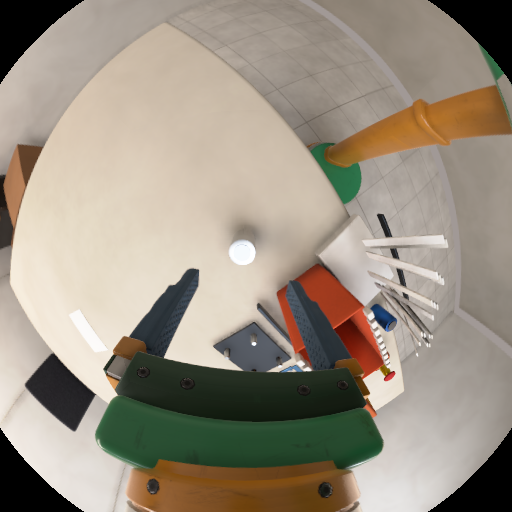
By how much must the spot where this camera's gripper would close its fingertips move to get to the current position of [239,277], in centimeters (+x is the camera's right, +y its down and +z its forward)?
(-2.5, 2.2, 23.5)

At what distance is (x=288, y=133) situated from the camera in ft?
1.05

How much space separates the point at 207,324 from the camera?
1.422ft

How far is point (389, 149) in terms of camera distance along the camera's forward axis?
1.470 feet

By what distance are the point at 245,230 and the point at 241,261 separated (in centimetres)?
8.4

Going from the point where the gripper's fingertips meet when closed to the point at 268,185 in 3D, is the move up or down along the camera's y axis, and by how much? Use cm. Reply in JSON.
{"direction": "up", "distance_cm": 16.4}

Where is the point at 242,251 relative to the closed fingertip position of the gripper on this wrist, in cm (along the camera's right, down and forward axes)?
(-1.0, -3.2, 12.5)

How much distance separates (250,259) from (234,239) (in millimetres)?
42

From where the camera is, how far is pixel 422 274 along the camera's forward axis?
0.18 meters

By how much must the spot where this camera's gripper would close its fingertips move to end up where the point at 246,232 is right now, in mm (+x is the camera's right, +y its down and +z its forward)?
(-6, -68, 175)

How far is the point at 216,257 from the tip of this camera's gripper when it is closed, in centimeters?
23.2

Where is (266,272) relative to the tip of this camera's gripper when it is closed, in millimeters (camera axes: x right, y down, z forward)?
(34, 11, 235)

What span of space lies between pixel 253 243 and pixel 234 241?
3.2 centimetres

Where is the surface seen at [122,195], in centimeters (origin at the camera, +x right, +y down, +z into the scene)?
(-30.4, -13.8, 33.2)

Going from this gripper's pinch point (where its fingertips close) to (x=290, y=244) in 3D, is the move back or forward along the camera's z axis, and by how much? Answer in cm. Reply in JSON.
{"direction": "forward", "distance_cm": 22.0}

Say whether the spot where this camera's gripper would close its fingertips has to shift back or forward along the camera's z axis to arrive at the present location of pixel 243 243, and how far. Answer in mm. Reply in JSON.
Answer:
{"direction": "forward", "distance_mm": 124}

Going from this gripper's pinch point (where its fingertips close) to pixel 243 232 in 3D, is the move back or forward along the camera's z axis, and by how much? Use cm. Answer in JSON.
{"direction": "forward", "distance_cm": 17.1}

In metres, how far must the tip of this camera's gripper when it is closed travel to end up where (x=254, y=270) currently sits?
0.23

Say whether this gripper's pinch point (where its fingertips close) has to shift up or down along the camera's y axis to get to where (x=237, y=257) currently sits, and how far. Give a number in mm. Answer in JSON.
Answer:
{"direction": "up", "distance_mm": 22}

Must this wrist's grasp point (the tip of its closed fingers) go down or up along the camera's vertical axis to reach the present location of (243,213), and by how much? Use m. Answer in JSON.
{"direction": "up", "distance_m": 0.109}
